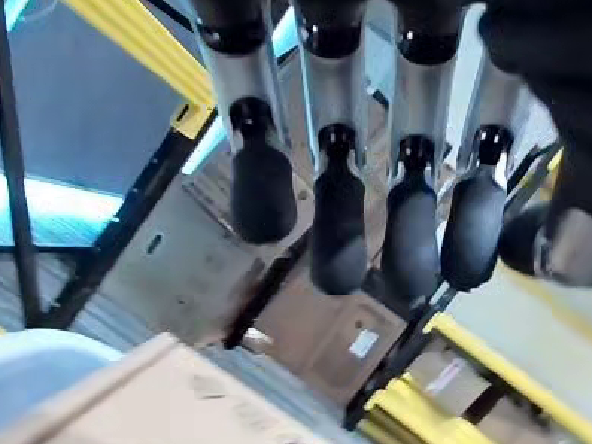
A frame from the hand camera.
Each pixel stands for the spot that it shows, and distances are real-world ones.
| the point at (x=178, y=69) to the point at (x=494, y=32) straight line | 56.4 cm. |
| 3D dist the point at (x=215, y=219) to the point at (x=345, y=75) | 116.9 cm. |
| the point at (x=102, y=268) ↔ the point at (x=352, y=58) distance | 67.7 cm. |
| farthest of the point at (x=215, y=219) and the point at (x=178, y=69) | The point at (x=215, y=219). |
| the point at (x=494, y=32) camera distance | 11.2 cm. |
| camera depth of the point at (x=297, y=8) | 12.7 cm. |
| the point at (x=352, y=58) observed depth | 14.0 cm. |
